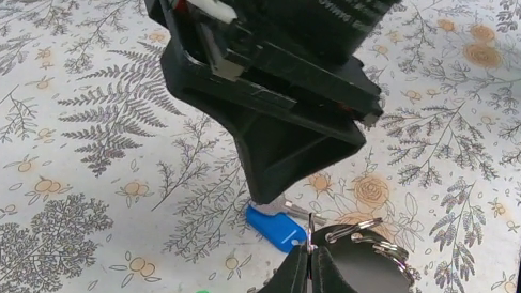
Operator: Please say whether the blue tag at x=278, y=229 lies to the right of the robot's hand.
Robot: no
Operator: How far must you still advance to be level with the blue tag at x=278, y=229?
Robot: 82 mm
